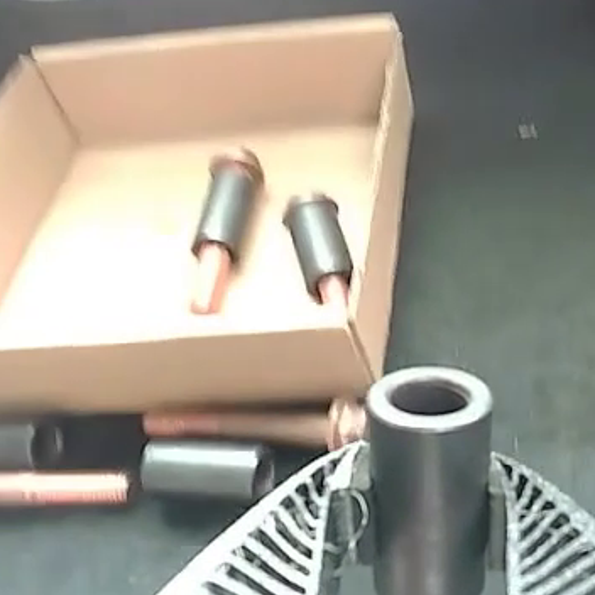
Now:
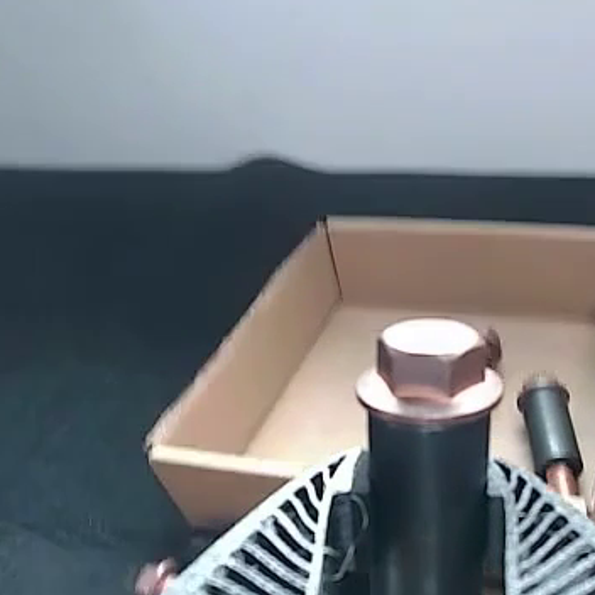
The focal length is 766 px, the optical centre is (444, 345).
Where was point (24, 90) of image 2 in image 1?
out of view
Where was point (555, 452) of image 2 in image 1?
[325, 266]
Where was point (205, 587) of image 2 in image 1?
on the gripper
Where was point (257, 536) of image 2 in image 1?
on the gripper
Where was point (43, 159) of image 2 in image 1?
out of view
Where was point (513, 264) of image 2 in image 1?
[261, 71]
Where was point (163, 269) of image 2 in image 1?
out of view
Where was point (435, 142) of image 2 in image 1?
out of view
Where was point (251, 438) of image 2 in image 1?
out of view
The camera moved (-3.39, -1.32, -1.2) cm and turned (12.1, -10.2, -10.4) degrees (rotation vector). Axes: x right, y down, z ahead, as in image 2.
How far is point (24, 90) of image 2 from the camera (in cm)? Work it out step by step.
Same point in image 1: out of view, so can't triangulate
Depth ≈ 54.4 cm
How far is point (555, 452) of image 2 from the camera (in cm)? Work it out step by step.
Same point in image 1: (325, 266)
Lens distortion: small
Without the rotation = (325, 266) rotated by (-12.1, 10.2, 10.4) degrees = (463, 420)
Parallax in x = 463 - 555 = -92 px
Pixels from centre = 463 - 444 = 19 px
Depth = (focal length * move right - pixels from centre * move ahead) / parallax = (766 * (-3.39) - 19 * (-1.2)) / (-92) = (-2596.74 - (-22.8)) / (-92) = -2573.94 / (-92) = 28.0 cm
